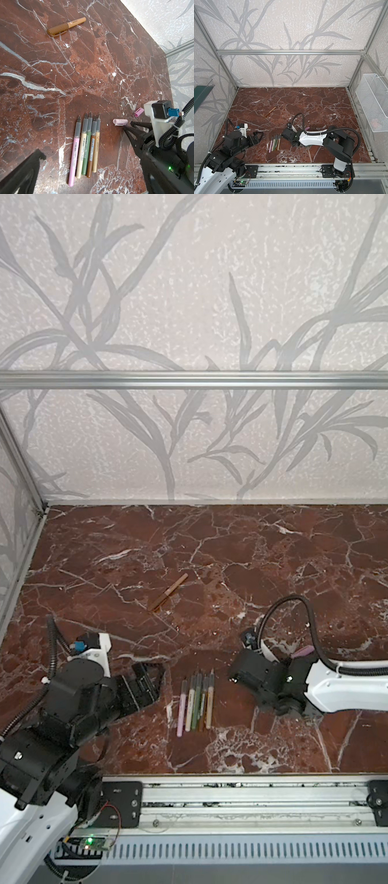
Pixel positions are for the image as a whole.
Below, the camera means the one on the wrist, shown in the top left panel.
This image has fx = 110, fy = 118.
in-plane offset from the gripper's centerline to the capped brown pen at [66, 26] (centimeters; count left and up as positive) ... 5.3, 11.2
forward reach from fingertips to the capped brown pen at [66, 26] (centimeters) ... 24.9
